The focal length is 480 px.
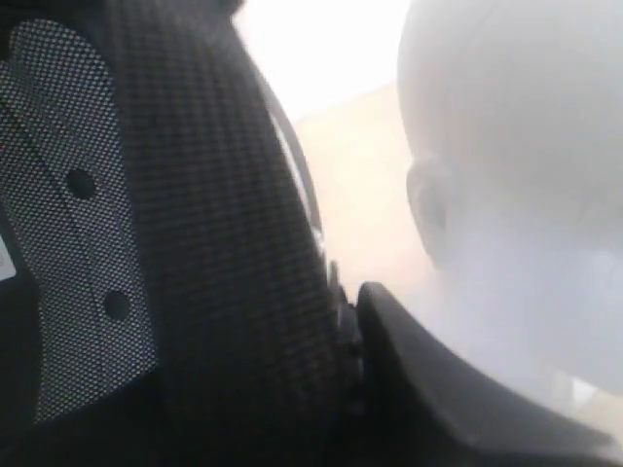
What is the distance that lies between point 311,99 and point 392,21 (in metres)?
0.159

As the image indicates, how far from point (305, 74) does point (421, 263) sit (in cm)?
33.4

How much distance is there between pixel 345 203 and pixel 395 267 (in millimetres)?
117

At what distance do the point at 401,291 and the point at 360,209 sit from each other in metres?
0.130

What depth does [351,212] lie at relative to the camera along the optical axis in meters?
0.585

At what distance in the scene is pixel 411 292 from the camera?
1.615ft

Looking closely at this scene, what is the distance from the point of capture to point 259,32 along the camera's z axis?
2.044 feet

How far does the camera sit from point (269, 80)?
0.674 metres

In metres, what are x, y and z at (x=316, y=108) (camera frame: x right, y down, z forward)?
(0.011, -0.160, 0.741)

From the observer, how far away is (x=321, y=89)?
722 millimetres

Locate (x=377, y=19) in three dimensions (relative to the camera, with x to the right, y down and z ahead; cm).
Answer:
(9.6, -27.4, 68.6)

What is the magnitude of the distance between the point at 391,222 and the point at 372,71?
11.31 inches

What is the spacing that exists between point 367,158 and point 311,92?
0.144 m

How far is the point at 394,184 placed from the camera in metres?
0.610

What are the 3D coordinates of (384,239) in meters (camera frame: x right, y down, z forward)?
(0.086, 0.032, 0.547)

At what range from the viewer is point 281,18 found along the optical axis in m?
0.625

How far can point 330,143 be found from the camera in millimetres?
691

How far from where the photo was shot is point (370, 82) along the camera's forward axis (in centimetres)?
74.9
